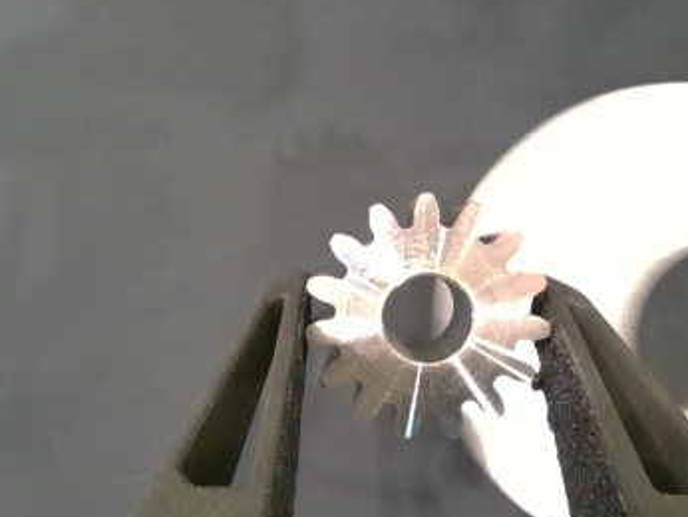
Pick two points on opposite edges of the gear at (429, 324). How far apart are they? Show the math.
True size ~ 3.7 cm
Edge pixels: (429, 193), (429, 412)
Size in the image = 412 - 193 = 219 px
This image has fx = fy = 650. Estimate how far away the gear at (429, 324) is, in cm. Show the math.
Distance from the camera = focal length * true size / size in the image = 650 * 3.7 / 219 = 11.0 cm
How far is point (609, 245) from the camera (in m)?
0.18
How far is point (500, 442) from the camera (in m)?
0.18
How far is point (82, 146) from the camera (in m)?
0.18
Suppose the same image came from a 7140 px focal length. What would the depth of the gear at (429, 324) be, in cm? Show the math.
Distance from the camera = focal length * true size / size in the image = 7140 * 3.7 / 219 = 120.6 cm
